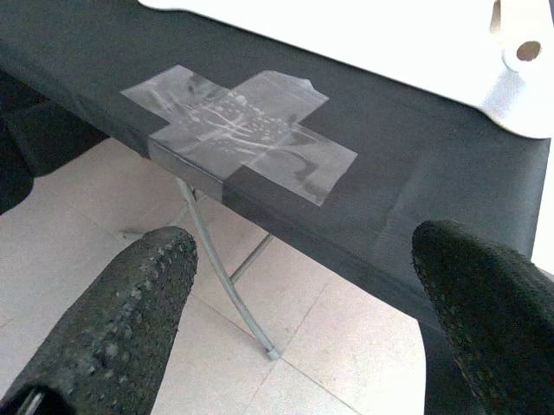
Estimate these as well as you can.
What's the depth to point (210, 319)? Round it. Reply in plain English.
The distance between the lens and point (210, 319) is 83 centimeters.
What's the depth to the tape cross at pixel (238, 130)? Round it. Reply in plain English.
The distance between the lens and the tape cross at pixel (238, 130) is 26 centimeters.
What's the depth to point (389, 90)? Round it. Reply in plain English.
The distance between the lens and point (389, 90) is 30 centimeters.
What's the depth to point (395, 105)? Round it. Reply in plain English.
The distance between the lens and point (395, 105) is 29 centimeters.
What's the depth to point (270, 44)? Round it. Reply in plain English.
The distance between the lens and point (270, 44) is 33 centimeters.
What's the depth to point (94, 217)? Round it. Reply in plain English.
The distance between the lens and point (94, 217) is 97 centimeters.
